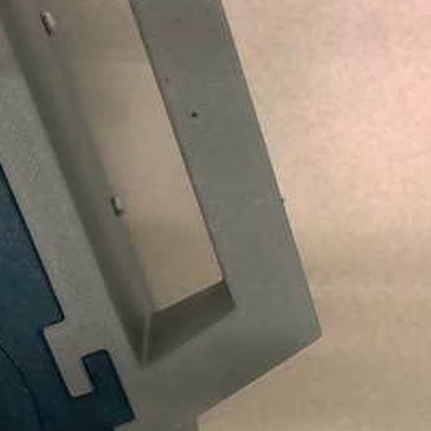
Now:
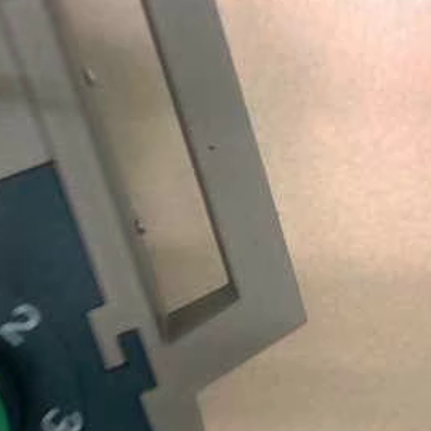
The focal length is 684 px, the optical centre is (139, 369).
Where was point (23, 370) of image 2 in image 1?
out of view
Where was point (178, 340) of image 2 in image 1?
[159, 361]
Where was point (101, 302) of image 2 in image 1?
[60, 316]
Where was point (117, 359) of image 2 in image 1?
[84, 386]
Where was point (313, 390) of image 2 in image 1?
[327, 388]
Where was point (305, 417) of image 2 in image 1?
[317, 419]
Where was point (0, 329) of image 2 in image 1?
out of view
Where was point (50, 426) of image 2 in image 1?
out of view
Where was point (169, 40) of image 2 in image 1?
out of view
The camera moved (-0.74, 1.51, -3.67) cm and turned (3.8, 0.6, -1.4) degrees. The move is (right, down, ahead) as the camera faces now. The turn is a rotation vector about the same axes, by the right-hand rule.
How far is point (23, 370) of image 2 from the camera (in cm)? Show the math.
In image 1: out of view, so can't triangulate
Depth by eye ≈ 17.8 cm
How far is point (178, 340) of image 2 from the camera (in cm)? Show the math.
In image 1: (159, 361)
Lens distortion: small
Without the rotation = (159, 361) rotated by (-3.8, -0.6, 1.4) degrees = (151, 407)
Disparity in y = 407 − 340 = 67 px
Pixels from centre = 407 − 369 = 38 px
Depth = (focal length × move down − pixels from centre × move ahead) ÷ disparity = (684 × 1.51 − 38 × (-3.67)) ÷ 67 = (1032.84 − (-139.46)) ÷ 67 = 1172.3 ÷ 67 = 17.5 cm
